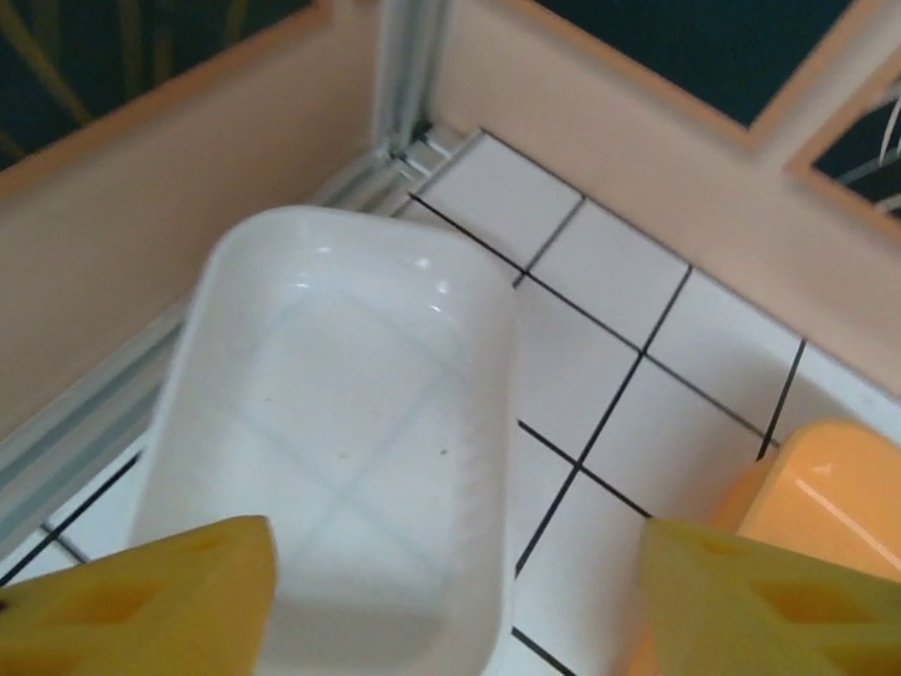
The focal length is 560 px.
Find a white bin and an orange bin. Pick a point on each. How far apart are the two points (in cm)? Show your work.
White bin: at (338, 409), depth ≈ 32.7 cm
Orange bin: at (831, 493), depth ≈ 34.1 cm
Difference in the image plane ≈ 30.6 cm
Depth difference = 34.1 − 32.7 = 1.4 cm
Total distance = √(difference in the image plane² + depth difference²) = √(30.6² + 1.4²) = 30.6 cm
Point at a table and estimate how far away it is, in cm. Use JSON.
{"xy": [606, 254], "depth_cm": 42.3}
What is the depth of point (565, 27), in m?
0.364
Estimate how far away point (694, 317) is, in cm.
41.0
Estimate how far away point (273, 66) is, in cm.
32.8
